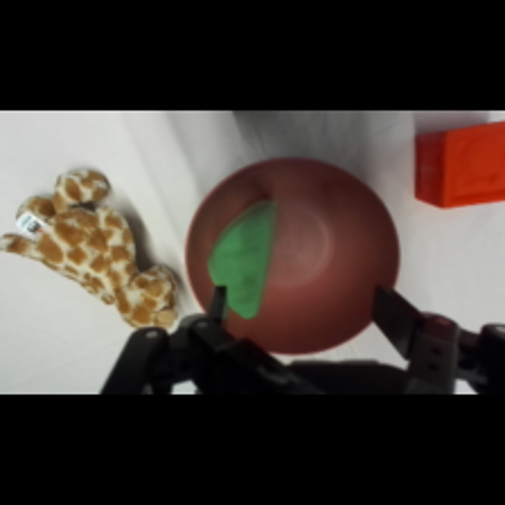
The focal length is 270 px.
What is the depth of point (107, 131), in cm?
27.3
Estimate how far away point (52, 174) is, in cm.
29.8
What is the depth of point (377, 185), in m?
0.252
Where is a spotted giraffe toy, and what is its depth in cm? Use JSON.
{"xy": [95, 251], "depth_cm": 26.2}
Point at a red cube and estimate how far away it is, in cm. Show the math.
Position in the image: (461, 167)
Edges: (459, 129), (459, 206)
Size in the image = 206 - 129 = 77 px
Physical size ~ 5.4 cm
Distance from the camera = focal length * physical size / size in the image = 270 * 5.4 / 77 = 18.9 cm
